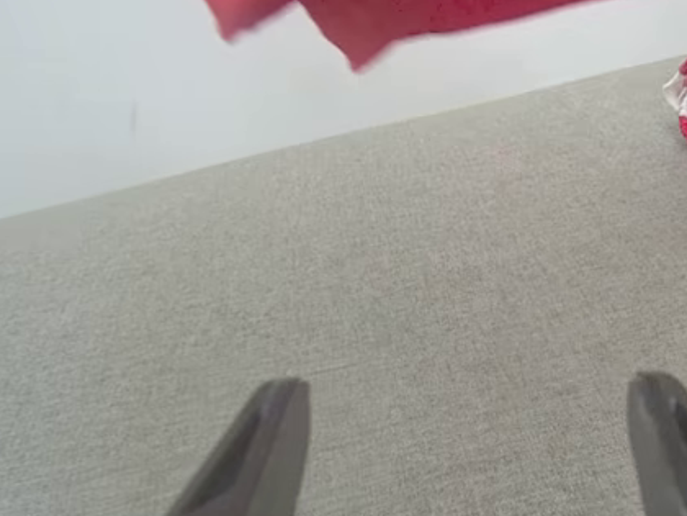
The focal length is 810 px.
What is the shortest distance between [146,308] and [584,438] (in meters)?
0.18

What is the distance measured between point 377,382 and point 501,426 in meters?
0.04

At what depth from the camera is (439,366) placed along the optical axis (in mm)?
244

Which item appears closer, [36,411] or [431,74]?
[36,411]

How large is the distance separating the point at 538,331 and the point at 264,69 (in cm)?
42.9

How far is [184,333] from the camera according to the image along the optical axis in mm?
298

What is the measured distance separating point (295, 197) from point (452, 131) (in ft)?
0.30

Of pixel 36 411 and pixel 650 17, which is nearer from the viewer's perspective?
pixel 36 411

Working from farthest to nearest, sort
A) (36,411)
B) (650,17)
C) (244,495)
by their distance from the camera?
(650,17) > (36,411) > (244,495)

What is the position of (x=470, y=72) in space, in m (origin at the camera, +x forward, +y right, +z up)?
(0.627, 0.099, 0.141)

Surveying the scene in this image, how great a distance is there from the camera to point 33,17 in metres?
0.62

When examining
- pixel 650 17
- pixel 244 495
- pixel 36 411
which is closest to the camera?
pixel 244 495

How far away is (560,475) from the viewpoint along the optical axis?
19.6 cm

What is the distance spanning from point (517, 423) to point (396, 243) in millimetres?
118

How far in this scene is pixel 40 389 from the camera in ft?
0.95

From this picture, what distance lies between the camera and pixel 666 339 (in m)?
0.23

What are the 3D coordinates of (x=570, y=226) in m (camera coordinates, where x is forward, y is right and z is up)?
(0.295, 0.085, 0.013)

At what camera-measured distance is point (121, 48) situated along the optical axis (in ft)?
2.05

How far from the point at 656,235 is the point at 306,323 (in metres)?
0.13

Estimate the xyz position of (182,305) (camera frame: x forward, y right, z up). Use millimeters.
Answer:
(316, -59, -18)

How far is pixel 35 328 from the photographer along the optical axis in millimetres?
329

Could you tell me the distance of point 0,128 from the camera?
0.65m
